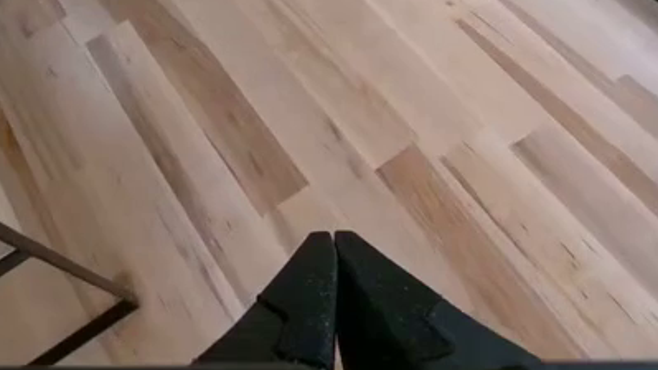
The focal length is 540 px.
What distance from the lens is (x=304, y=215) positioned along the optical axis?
1.292ft

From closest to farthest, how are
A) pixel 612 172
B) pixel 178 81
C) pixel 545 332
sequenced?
pixel 545 332
pixel 612 172
pixel 178 81

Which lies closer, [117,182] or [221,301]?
[221,301]

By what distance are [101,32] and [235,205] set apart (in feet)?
0.712

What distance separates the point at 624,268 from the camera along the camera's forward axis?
37.1 cm

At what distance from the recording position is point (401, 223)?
15.29 inches

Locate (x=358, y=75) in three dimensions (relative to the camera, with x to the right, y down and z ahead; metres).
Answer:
(0.023, -0.090, 0.437)

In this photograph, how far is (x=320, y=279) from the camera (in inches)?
3.22

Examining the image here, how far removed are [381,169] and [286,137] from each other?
0.078 metres

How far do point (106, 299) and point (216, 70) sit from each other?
0.667ft

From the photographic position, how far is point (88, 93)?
1.450 feet

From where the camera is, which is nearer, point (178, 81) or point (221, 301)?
point (221, 301)

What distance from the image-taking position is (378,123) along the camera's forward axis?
1.377ft

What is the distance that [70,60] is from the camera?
456 mm

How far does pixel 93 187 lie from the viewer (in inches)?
16.07

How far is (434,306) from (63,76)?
0.463m

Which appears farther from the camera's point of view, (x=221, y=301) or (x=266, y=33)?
(x=266, y=33)

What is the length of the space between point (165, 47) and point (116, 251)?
185mm

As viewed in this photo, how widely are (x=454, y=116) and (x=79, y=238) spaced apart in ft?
0.986

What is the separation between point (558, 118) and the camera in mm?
415

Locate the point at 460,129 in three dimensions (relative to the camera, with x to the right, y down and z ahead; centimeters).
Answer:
(9.9, -4.2, 41.5)

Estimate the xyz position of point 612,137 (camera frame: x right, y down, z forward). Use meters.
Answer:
(0.207, -0.035, 0.407)

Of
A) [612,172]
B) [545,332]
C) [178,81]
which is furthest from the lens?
[178,81]
